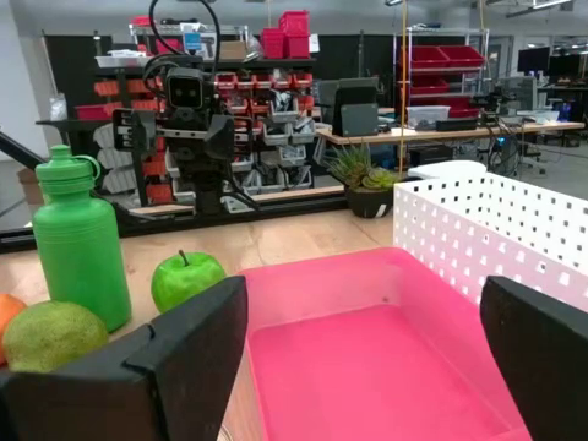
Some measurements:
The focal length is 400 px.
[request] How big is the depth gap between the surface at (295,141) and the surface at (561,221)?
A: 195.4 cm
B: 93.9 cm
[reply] A
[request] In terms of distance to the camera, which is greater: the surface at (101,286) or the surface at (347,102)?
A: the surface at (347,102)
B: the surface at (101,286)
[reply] A
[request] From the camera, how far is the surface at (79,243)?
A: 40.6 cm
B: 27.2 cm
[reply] A
